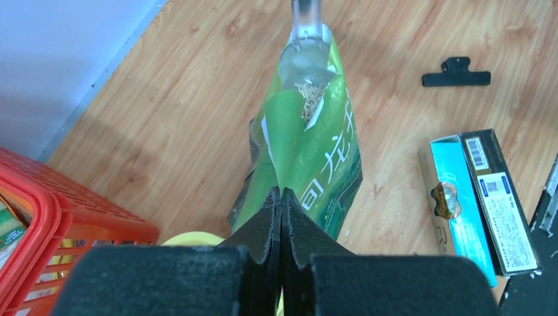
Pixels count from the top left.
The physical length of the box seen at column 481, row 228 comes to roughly 18.4 cm.
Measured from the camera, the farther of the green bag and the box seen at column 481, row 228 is the box.
